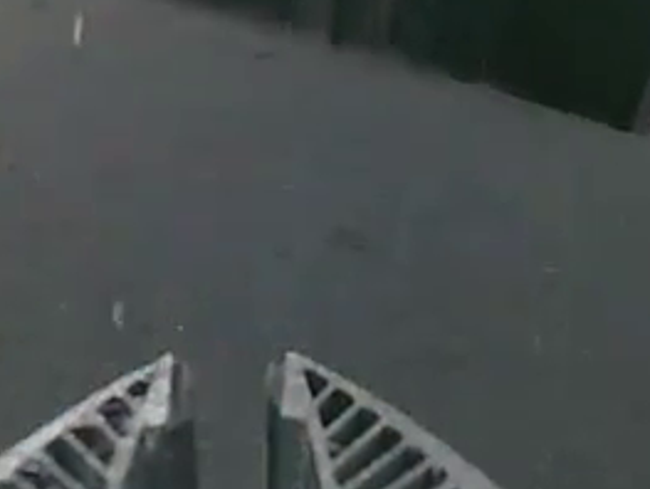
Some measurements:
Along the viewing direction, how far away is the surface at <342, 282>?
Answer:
366 mm
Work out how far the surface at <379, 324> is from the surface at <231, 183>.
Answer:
82 mm
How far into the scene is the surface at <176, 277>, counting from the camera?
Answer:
359 mm
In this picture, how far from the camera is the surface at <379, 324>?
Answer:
354 mm
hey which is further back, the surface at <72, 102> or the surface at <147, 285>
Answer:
the surface at <72, 102>
